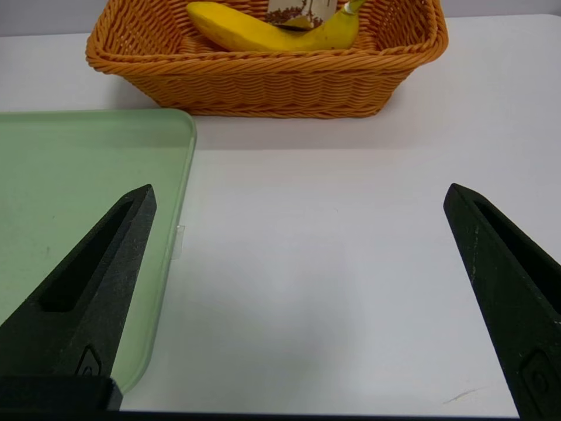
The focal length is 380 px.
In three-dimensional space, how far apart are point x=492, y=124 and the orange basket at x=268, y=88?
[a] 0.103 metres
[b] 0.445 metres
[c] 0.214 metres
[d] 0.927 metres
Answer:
c
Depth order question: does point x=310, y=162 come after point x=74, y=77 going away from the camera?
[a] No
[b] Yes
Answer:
a
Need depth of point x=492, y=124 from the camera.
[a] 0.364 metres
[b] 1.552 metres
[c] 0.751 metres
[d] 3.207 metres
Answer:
a
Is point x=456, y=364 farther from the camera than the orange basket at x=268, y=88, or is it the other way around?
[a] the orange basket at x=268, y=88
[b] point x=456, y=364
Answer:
a
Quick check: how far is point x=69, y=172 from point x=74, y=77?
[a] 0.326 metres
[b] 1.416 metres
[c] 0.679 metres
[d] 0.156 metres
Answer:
d
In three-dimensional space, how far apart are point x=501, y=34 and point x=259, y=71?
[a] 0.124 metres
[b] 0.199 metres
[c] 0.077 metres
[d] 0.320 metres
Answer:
d
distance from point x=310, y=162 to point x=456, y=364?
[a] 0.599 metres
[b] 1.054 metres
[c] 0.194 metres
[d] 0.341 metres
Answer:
c
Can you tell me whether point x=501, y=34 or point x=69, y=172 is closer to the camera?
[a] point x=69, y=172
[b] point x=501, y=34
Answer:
a
